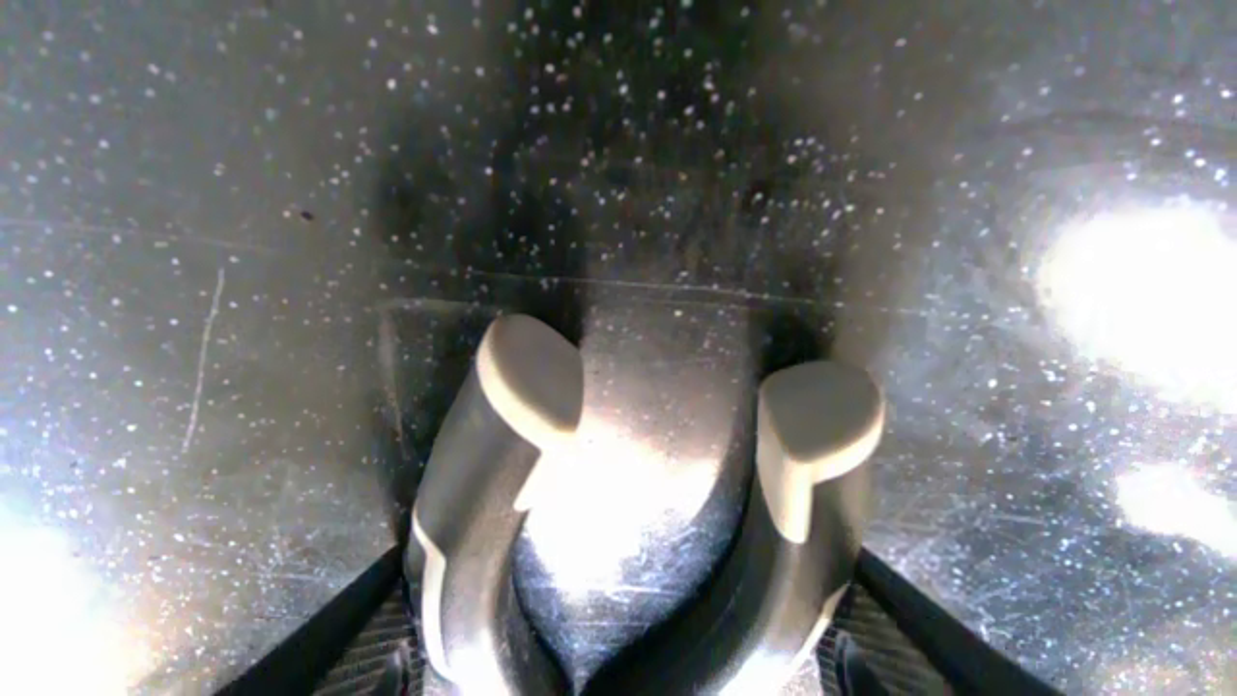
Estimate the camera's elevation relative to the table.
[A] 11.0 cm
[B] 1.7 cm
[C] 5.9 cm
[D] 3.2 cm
C
